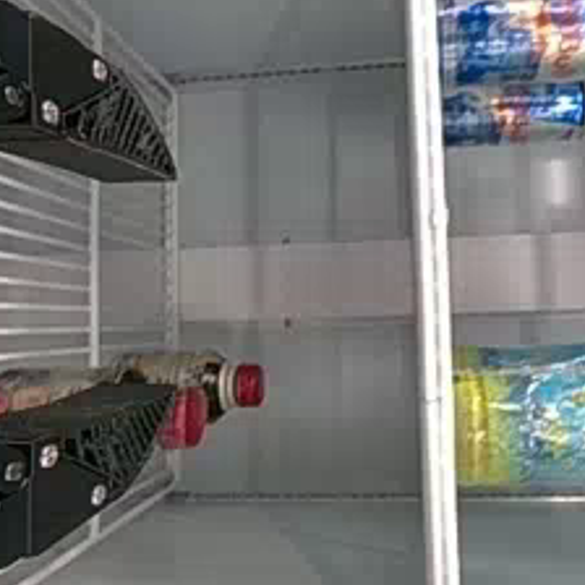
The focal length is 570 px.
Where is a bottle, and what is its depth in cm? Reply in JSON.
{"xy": [231, 382], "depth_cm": 47.9}
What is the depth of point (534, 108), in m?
0.455
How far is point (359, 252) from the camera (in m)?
0.628
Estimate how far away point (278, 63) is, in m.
0.608
